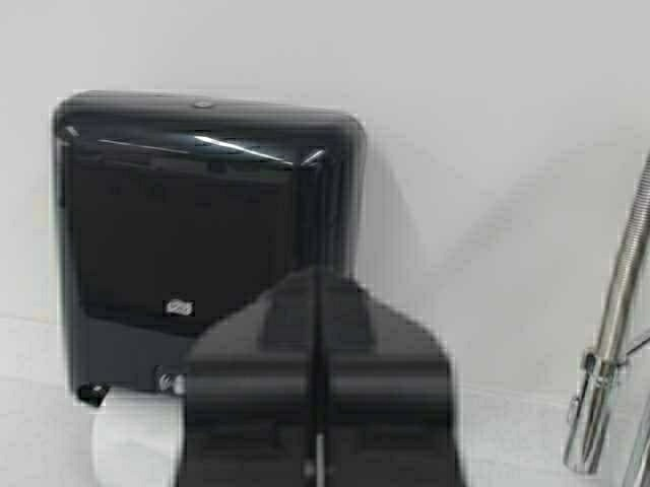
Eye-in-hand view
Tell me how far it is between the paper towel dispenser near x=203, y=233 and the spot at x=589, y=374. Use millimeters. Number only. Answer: 363
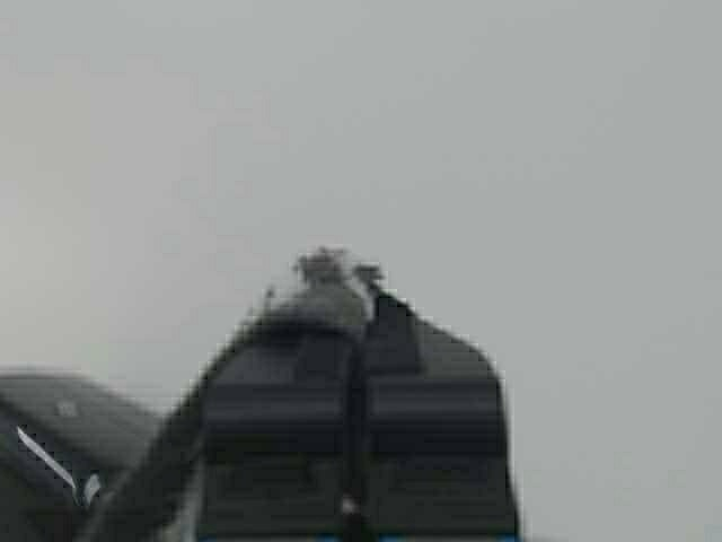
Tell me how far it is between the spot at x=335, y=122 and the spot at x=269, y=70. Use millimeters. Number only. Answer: 85
